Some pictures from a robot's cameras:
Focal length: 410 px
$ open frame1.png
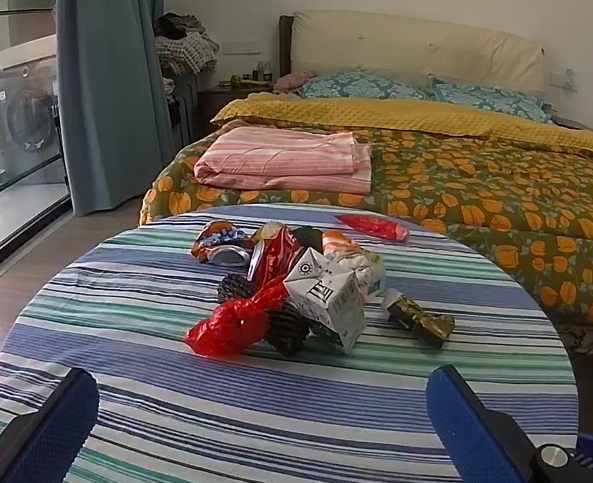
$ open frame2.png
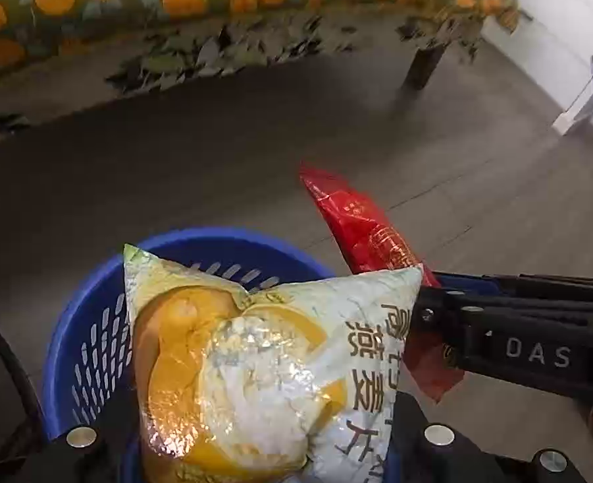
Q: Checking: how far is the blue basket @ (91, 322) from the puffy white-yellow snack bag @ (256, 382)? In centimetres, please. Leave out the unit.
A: 25.1
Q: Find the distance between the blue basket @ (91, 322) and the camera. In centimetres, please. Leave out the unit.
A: 27.7
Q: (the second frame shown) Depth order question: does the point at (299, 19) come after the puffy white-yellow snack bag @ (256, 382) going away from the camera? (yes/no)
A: Yes
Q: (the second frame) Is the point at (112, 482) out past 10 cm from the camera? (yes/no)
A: No
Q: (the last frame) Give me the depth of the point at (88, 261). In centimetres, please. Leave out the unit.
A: 53.2
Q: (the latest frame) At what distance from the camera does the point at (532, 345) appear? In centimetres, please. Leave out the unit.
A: 9.0
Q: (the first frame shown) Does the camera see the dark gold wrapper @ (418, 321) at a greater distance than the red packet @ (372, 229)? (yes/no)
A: No
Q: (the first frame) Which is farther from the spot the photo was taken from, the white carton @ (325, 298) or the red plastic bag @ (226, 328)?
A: red plastic bag
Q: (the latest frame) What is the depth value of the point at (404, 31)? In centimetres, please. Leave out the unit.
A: 76.0
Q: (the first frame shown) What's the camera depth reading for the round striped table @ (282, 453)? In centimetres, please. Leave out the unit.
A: 28.8
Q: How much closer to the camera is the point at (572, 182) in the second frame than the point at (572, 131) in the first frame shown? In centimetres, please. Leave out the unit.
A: 21.9
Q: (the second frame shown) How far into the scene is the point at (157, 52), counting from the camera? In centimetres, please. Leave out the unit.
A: 48.7
